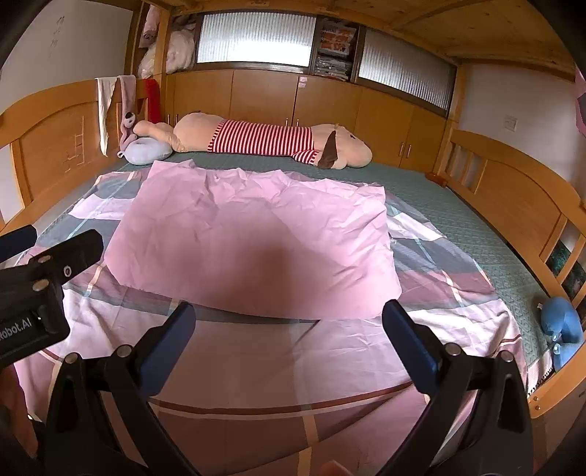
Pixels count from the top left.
The actual distance between the spot at pixel (280, 115) and the spot at pixel (392, 162) is close to 791 millimeters.
In this photo, of the spot at pixel (311, 101) and the spot at pixel (115, 160), the more distant one is the spot at pixel (311, 101).
Relative to the camera, the spot at pixel (280, 115) sits at a depth of 1180 millimeters.
